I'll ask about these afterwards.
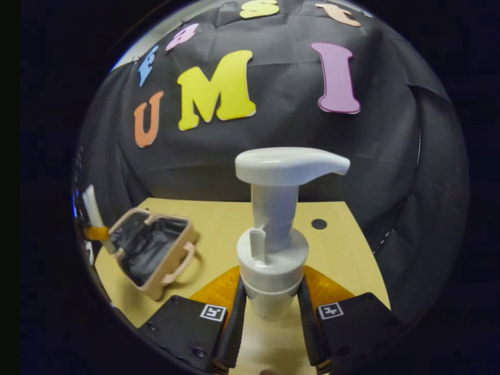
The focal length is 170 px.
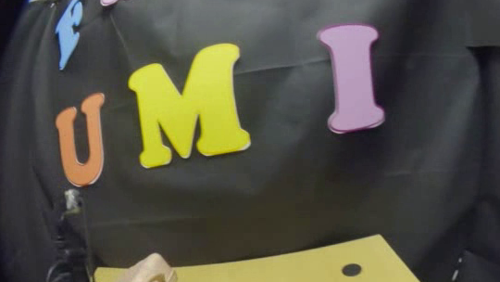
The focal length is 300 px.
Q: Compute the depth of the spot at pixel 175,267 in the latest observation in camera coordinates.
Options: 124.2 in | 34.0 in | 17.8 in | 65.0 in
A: 34.0 in
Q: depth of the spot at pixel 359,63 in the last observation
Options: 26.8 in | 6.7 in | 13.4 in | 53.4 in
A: 26.8 in
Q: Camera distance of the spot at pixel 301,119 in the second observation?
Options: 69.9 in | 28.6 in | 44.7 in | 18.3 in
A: 28.6 in
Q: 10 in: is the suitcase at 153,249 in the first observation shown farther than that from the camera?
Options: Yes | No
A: Yes
